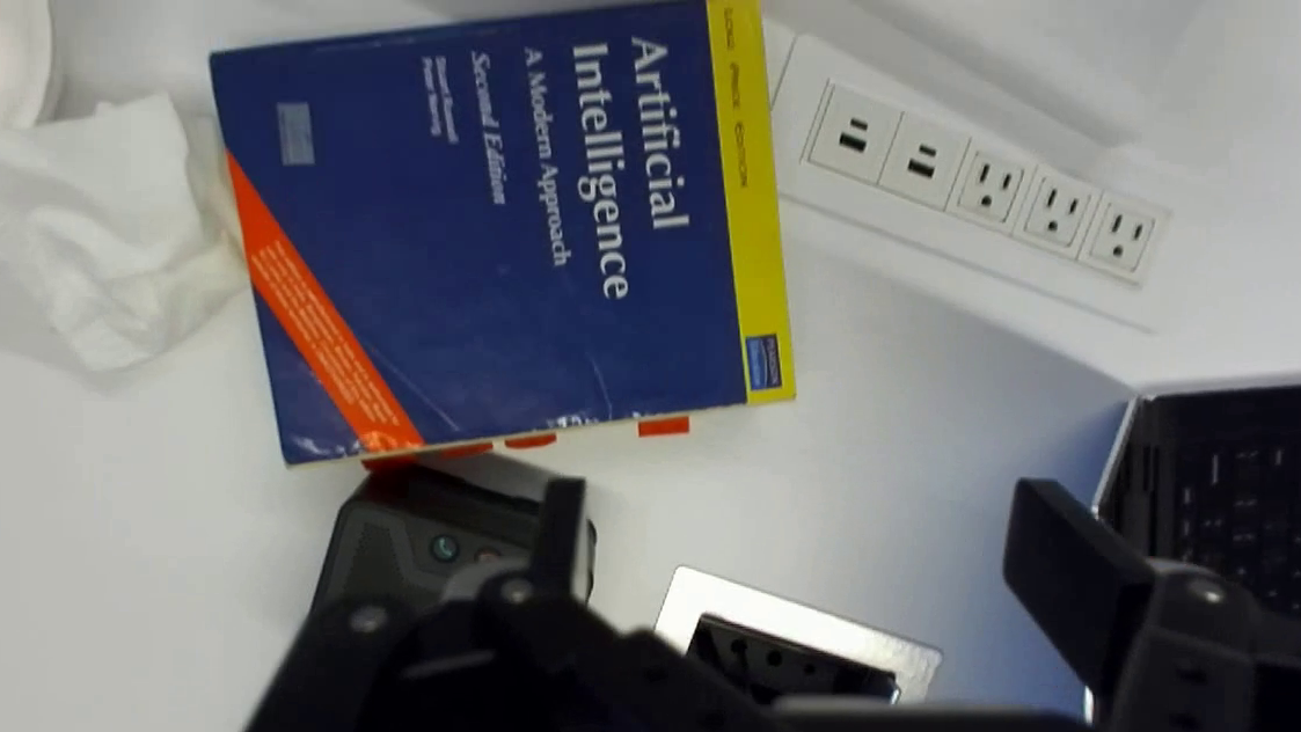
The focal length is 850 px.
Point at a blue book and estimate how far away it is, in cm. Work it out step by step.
Pixel: (505, 233)
Opposite edges: (248, 260), (776, 198)
Apparent size = √((776 - 248)² + (260 - 198)²) = 532 px
True size ≈ 24.1 cm
Depth = focal length · true size / apparent size = 850 · 24.1 / 532 = 38.5 cm
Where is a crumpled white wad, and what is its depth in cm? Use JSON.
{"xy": [109, 233], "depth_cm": 37.2}
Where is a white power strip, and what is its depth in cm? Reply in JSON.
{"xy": [966, 190], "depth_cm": 44.3}
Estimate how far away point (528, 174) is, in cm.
38.4
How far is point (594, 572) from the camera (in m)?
0.465
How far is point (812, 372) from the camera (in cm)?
45.4
